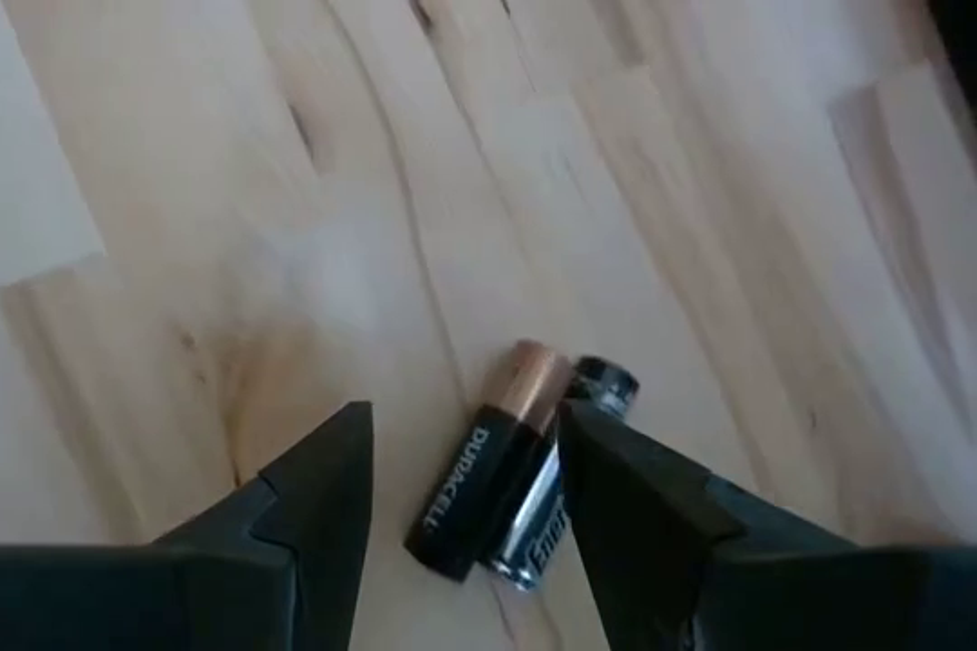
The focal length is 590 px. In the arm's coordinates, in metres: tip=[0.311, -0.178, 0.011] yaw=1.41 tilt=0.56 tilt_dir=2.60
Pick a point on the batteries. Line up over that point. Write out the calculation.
Batteries: at (516, 465)
Where the gripper would land: (443, 427)
Error right in the image ≈ 0.012 m
Error up in the image ≈ -0.007 m
Image right, in the arm's axes = (cos(yaw), sin(yaw)) = (cos(1.41), sin(1.41)) = (0.160, 0.987)
Image up, in the arm's axes = (-sin(yaw), cos(yaw)) = (-0.987, 0.160)
Move = error right × image right + error up × image up = 0.012 × (0.160, 0.987) + (-0.007) × (-0.987, 0.160) = (0.009, 0.011) m
Goal = tip + move = (0.311, -0.178) + (0.009, 0.011) = (0.320, -0.167) m
Length of the move = √(0.009² + 0.011²) = 0.014 m
Lined up before the move (within 0.02 m)? 0.014 < 0.02, so yes
